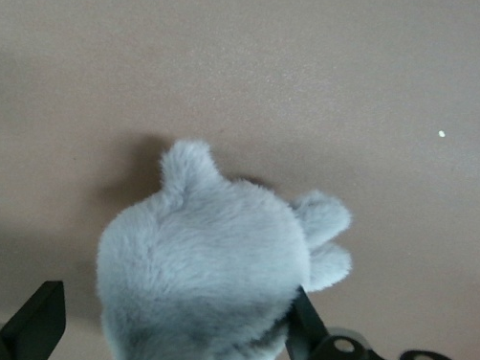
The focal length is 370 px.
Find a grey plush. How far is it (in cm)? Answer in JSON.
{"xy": [207, 260], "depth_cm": 12.3}
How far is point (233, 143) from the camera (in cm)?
17.6
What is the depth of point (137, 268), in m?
0.121
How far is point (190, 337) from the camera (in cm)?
11.7
